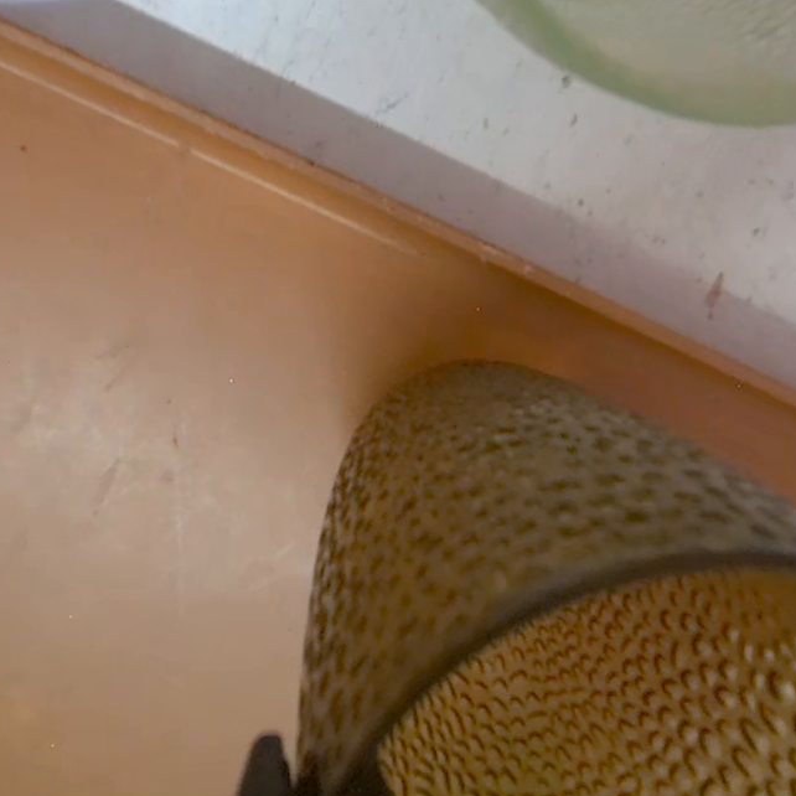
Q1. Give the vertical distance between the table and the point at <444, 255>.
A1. roughly 0.0 cm

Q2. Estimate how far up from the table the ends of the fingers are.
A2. roughly 9.5 cm

